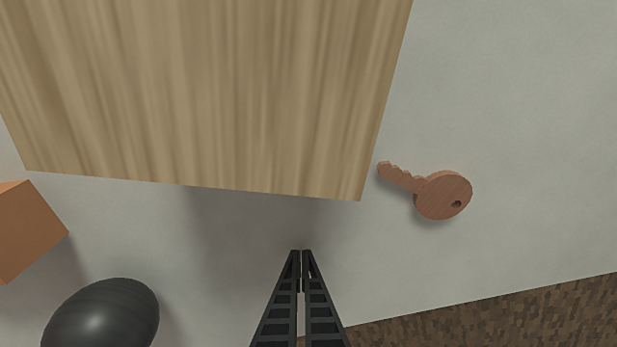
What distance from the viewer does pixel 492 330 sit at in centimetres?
127.3

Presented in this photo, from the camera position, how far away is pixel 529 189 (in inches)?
4.07

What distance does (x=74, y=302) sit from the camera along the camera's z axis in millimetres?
99

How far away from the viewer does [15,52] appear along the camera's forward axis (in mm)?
34

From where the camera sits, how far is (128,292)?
107 mm

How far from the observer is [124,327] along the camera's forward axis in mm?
99

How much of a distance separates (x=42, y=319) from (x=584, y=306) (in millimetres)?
1869

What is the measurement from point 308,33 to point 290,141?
0.61 inches

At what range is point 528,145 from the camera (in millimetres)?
94

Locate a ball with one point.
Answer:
(105, 316)

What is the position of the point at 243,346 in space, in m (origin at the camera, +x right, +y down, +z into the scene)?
(-0.040, 0.106, 0.154)

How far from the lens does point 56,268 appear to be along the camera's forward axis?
12.0 centimetres

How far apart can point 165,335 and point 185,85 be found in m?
0.168

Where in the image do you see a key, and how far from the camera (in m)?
(431, 190), 0.099 m

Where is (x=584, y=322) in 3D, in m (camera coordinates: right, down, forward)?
(1.369, 0.738, 1.254)
